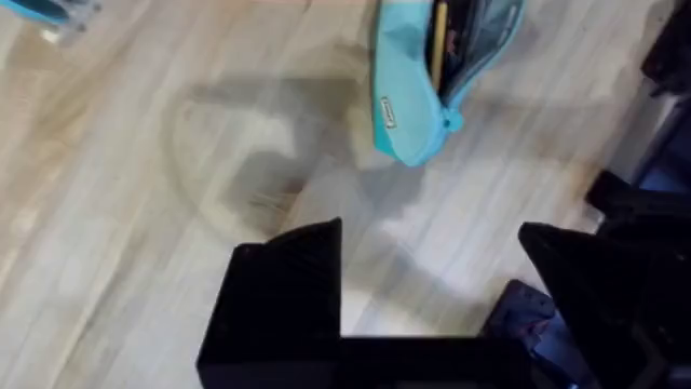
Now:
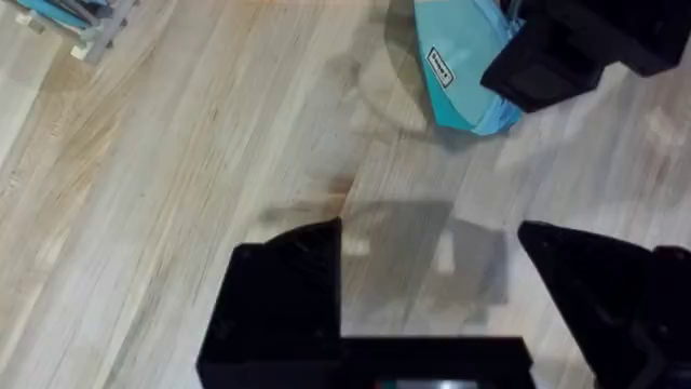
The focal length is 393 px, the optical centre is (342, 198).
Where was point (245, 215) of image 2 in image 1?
[211, 204]
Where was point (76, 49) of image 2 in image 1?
[47, 32]
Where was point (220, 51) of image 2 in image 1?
[195, 53]
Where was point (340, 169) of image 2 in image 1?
[295, 174]
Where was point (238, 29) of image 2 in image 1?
[213, 34]
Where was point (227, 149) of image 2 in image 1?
[198, 146]
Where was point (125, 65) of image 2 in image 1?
[98, 51]
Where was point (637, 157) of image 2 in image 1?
[511, 191]
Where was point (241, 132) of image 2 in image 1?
[211, 133]
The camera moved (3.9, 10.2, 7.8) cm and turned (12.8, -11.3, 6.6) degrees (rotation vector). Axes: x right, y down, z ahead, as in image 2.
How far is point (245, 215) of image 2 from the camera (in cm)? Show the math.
Match in image 1: (211, 204)
Lens distortion: small
Without the rotation = (211, 204) rotated by (-12.8, 11.3, -6.6) degrees = (297, 302)
Shift in y = 302 - 215 = 87 px
Pixels from centre = 302 - 198 = 104 px
Depth = (focal length × move down - pixels from centre × move ahead) / shift = (393 × 10.2 - 104 × 7.8) / 87 = (4008.6 - 811.2) / 87 = 3197.4 / 87 = 36.8 cm
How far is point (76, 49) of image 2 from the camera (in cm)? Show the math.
Match in image 1: (47, 32)
Lens distortion: small
Without the rotation = (47, 32) rotated by (-12.8, 11.3, -6.6) degrees = (156, 165)
Shift in y = 165 - 49 = 116 px
Pixels from centre = 165 - 198 = -33 px
Depth = (focal length × move down - pixels from centre × move ahead) / shift = (393 × 10.2 - (-33) × 7.8) / 116 = (4008.6 - (-257.4)) / 116 = 4266 / 116 = 36.8 cm
